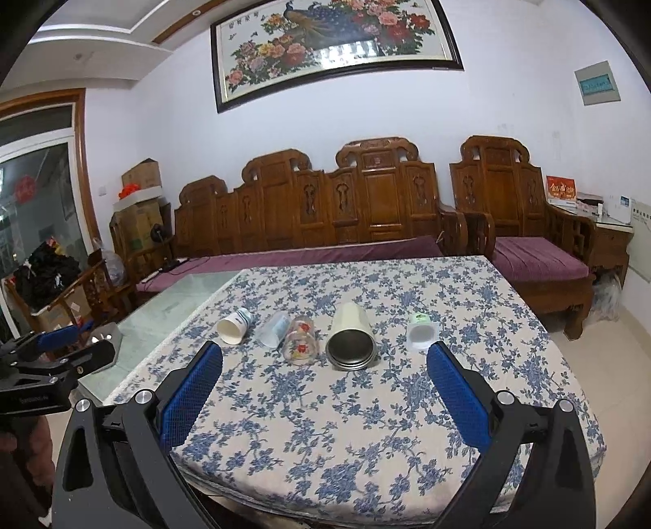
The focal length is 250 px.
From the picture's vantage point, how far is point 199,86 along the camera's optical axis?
1488 mm

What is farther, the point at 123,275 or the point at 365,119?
the point at 123,275

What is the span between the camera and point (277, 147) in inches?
62.33

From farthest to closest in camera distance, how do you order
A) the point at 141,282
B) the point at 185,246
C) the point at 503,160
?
the point at 185,246, the point at 141,282, the point at 503,160

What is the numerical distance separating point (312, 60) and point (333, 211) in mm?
1128

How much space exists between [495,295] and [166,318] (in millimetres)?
1039

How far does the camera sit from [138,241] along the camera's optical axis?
1676mm

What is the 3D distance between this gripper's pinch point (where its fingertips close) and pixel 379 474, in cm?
25.6

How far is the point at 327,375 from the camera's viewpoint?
0.437 metres

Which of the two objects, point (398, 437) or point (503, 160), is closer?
point (398, 437)

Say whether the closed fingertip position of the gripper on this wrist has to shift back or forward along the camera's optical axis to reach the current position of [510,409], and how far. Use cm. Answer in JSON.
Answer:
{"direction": "back", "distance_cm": 7.3}

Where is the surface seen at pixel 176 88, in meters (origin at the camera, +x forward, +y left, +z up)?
(1.518, 1.350, 1.710)

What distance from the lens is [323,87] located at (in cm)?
134.1

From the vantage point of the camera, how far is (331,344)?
0.441 meters

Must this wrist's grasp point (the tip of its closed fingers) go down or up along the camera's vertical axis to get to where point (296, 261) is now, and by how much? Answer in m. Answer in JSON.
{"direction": "up", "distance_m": 0.113}

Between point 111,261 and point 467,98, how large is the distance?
111.62 inches

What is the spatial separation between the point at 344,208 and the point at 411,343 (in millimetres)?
1218

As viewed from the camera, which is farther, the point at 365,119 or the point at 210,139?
the point at 210,139

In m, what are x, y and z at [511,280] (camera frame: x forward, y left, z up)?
(0.818, -0.768, -0.026)

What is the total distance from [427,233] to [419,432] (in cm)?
132.1

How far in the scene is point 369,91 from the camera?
4.224ft

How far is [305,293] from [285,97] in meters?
1.474

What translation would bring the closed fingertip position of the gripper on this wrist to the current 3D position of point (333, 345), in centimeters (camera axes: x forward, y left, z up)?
(31.4, -1.6, -9.2)

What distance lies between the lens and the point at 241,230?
1780 millimetres

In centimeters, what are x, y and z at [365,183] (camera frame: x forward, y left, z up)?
(148.0, -25.8, 56.7)

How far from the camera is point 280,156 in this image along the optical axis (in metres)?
1.579

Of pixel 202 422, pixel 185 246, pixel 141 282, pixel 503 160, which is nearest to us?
pixel 202 422
